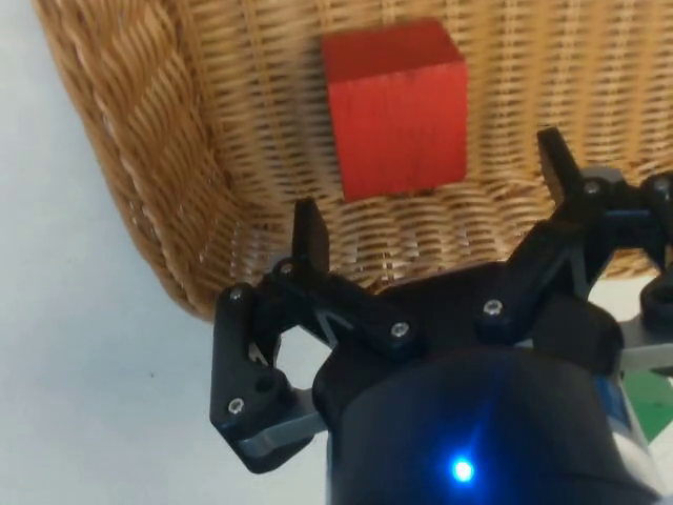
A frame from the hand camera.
Pushing it away from the image centre, which direction does the basket at (200, 99) go: right or left?
1: left
2: right
1
If the robot turned its wrist camera as little as possible so that the basket at (200, 99) ended up dead centre, would it turn right or left?
1: right
2: left
2
